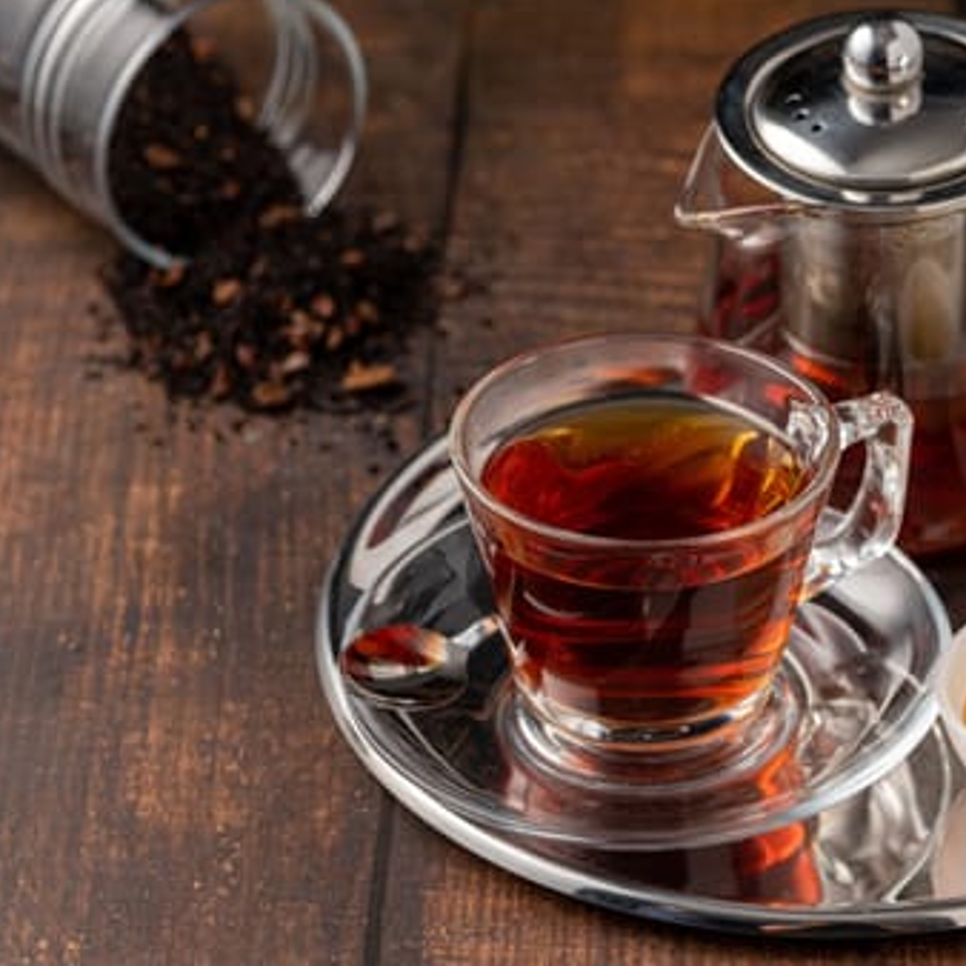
- How long would the glass saucer be if I held it up to a ruler?
- Approximately 0.150 metres
- What's the range from the camera to the glass saucer?
- Approximately 0.908 metres
- What's the distance to the stainless steel tray from the camera position?
- Approximately 0.875 metres
